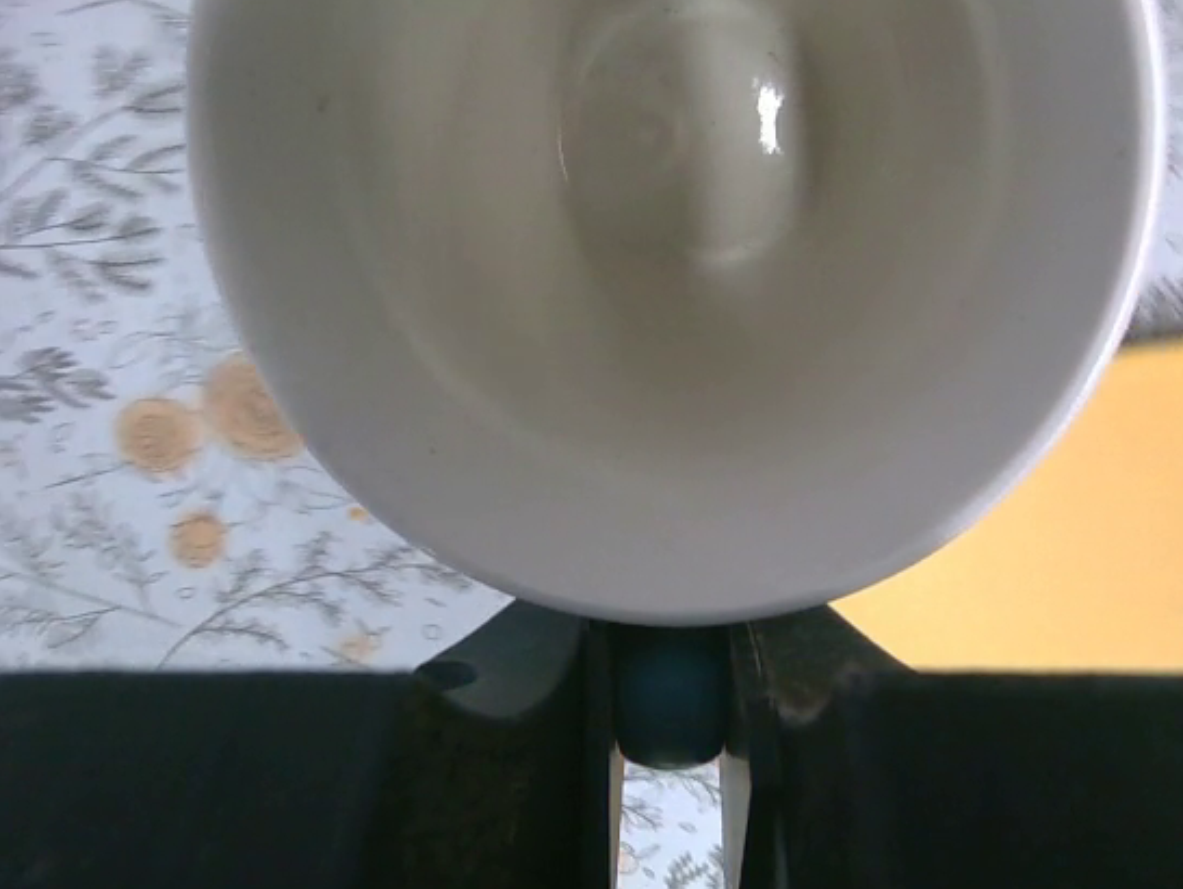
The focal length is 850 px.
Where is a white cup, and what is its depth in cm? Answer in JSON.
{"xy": [677, 230], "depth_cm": 14.2}
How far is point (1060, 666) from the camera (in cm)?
28.8
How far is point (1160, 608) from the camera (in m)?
0.283
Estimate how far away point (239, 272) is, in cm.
7.8
